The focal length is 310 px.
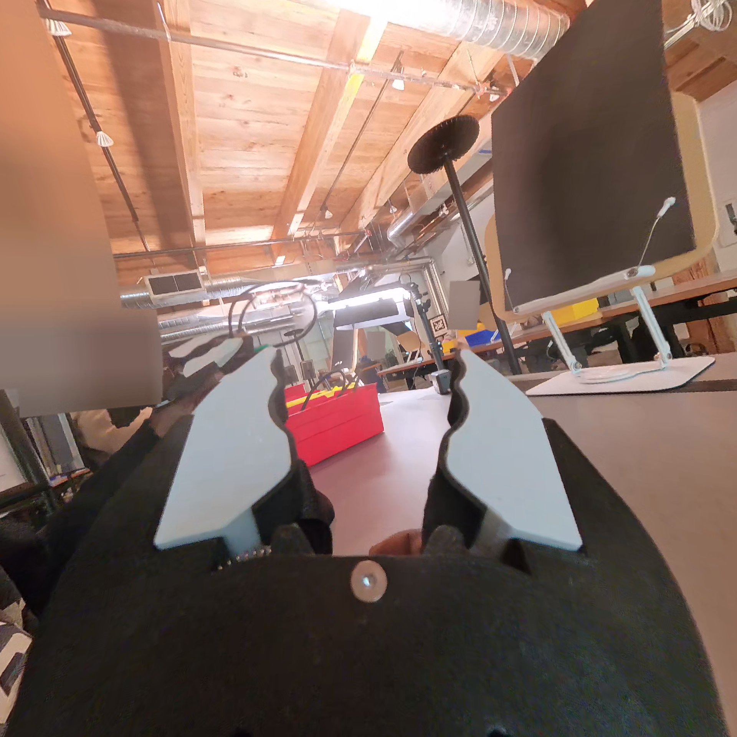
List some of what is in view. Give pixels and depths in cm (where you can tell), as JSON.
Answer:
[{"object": "red bin", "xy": [339, 418], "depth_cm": 59.4}, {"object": "grey table", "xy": [598, 458]}, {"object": "round disc", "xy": [442, 145], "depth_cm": 170.1}, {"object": "white stand", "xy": [651, 326], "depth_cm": 46.7}, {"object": "yellow bin", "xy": [319, 397]}]

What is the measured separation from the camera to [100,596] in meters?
0.051

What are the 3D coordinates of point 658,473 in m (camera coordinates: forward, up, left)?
(0.247, -0.084, -0.231)

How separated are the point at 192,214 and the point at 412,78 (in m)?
2.618

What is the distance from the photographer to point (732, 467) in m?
0.227

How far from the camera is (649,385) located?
431 mm

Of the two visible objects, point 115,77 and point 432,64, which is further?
point 432,64

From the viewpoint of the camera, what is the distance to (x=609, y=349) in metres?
2.552

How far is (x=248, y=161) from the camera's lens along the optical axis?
3.495 metres

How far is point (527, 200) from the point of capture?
58.1cm

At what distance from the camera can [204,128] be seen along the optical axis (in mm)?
2926

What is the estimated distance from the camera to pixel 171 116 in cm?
269.6

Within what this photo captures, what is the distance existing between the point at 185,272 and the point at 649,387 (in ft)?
16.867

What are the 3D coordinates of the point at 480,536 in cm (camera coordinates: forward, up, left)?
(6.7, -3.6, -2.4)

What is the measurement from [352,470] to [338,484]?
0.045 m

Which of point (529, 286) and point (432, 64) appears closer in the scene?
point (529, 286)

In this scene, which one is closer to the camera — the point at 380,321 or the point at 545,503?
the point at 545,503

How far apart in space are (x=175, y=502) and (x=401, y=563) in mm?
48
